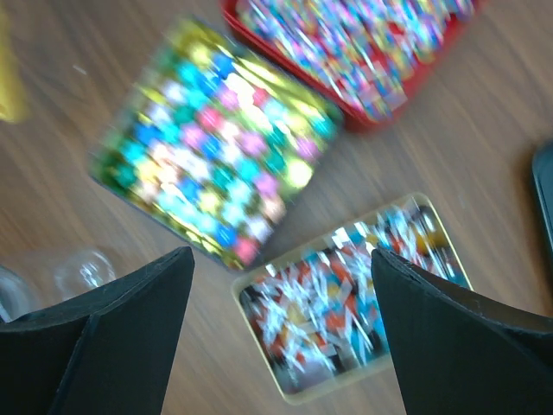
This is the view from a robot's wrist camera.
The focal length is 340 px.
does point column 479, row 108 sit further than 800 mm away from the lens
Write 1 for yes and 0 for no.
0
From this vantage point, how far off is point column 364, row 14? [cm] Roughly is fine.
about 33 cm
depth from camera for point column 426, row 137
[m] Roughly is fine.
about 0.34 m
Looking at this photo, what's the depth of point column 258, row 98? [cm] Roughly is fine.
about 33 cm
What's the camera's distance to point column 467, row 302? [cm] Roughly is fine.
about 8 cm
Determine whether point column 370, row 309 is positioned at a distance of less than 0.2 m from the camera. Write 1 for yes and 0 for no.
0
